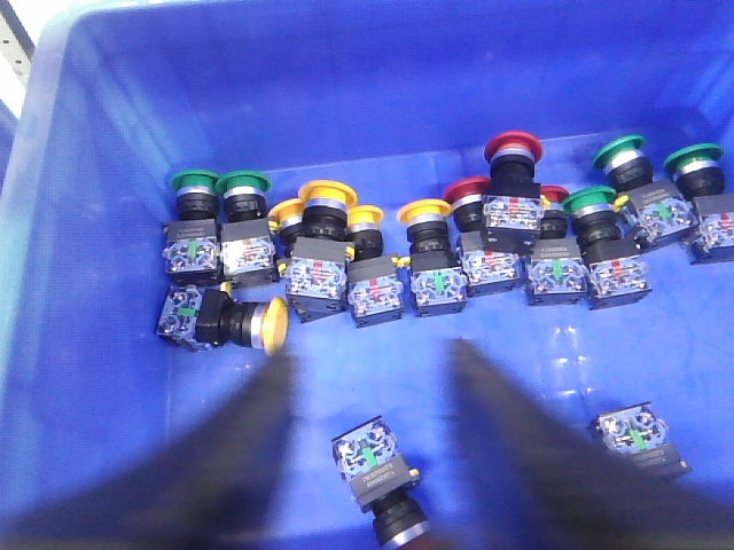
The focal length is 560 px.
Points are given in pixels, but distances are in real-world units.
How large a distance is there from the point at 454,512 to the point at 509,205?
0.610 ft

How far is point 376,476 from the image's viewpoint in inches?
12.32

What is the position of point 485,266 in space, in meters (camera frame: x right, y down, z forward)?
(0.077, 0.010, 0.370)

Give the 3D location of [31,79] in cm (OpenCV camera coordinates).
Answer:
(-15.9, -8.1, 27.0)

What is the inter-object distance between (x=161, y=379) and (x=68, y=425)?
106 mm

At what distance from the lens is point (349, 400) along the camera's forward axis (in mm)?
360

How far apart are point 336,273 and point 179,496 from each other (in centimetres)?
27.7

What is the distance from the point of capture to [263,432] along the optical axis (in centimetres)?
10.3

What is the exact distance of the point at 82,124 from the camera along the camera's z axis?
0.290 m

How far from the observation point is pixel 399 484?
0.311 metres

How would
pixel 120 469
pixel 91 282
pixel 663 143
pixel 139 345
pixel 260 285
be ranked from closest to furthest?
pixel 120 469 → pixel 91 282 → pixel 139 345 → pixel 260 285 → pixel 663 143

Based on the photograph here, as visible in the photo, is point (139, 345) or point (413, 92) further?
point (413, 92)

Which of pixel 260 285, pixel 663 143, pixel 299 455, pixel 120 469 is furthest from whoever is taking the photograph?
pixel 663 143

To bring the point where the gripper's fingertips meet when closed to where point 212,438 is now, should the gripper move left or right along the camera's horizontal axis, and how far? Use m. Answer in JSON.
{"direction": "left", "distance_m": 0.021}

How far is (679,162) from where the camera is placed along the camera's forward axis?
0.397 metres

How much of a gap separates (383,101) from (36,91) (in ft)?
0.650

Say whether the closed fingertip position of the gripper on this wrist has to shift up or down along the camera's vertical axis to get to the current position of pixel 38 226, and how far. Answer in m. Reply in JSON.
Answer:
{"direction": "up", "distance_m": 0.044}

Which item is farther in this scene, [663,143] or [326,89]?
[663,143]

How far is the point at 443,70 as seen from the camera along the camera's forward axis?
13.99 inches

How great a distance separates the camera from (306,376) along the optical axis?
0.365m

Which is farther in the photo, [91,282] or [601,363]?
[601,363]

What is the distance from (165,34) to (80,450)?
212mm

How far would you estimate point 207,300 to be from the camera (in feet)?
1.167

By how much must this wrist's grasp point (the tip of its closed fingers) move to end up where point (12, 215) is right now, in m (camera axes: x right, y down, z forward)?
(-0.148, -0.048, 0.122)

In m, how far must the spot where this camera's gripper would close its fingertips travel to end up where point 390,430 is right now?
0.249

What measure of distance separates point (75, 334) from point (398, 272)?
7.93 inches

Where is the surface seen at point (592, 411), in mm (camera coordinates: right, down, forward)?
(138, 99, 349)
